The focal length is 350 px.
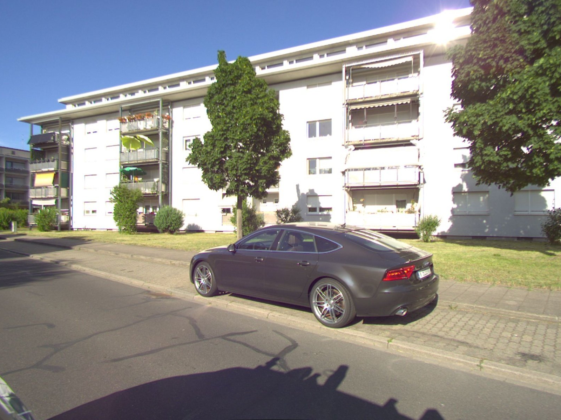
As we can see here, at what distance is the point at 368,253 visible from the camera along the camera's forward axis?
15.8 feet

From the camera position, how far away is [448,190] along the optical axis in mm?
22518

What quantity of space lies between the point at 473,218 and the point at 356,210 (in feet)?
23.4

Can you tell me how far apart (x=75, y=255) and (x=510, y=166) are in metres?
16.4

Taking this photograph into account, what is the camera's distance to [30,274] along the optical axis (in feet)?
32.5

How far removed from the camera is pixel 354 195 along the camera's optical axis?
2525cm

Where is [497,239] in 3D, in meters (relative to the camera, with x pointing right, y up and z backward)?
(13.15, -1.73, -21.48)

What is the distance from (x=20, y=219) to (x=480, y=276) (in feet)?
165

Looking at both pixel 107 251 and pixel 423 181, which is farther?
pixel 423 181

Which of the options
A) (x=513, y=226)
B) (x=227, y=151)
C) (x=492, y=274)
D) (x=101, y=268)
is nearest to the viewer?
(x=492, y=274)

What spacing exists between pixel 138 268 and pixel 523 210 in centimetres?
2150

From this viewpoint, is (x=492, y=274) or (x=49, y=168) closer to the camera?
(x=492, y=274)

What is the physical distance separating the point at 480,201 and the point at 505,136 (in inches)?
515

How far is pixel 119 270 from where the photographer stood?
11017mm

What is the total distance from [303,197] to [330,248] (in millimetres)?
21165

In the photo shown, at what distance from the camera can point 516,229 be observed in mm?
21011

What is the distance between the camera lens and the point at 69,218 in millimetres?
36785

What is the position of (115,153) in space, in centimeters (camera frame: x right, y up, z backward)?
(-1661, 554, -3496)

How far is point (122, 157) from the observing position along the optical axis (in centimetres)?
3186

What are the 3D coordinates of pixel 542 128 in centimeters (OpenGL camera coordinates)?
(651, 197, -884)

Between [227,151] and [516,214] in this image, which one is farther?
[516,214]

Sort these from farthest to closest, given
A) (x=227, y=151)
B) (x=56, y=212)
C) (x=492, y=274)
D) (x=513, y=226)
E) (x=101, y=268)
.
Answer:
(x=56, y=212)
(x=513, y=226)
(x=227, y=151)
(x=101, y=268)
(x=492, y=274)

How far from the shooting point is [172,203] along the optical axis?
103ft
